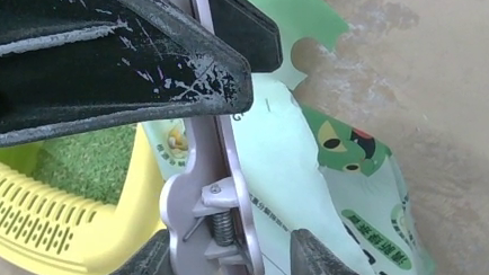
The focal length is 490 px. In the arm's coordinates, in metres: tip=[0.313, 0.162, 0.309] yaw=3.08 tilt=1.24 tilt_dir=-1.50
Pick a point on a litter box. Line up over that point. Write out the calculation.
Litter box: at (69, 236)
Spot straight below the gripper: (233, 236)
Gap right in the image ≈ -0.229 m
Gap up in the image ≈ 0.060 m
Image right, in the arm's axes = (cos(yaw), sin(yaw)) = (cos(3.08), sin(3.08)) = (-0.998, 0.062)
Image up, in the arm's axes = (-sin(yaw), cos(yaw)) = (-0.062, -0.998)
Move = gap right × image right + gap up × image up = -0.229 × (-0.998, 0.062) + 0.060 × (-0.062, -0.998) = (0.225, -0.074) m
New position = tip + move = (0.313, 0.162) + (0.225, -0.074) = (0.538, 0.088) m
Length of the move = √(0.225² + (-0.074)²) = 0.237 m
Lined up to begin with (within 0.02 m)? 0.237 ≥ 0.02, so no
